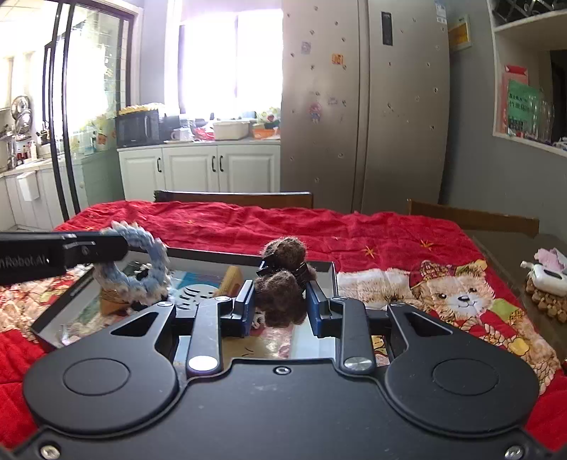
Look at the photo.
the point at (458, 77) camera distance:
1050 mm
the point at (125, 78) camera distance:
1811 mm
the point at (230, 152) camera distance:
1726 mm
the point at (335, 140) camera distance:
1275 mm
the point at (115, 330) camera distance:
64 mm
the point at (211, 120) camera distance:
2002 mm
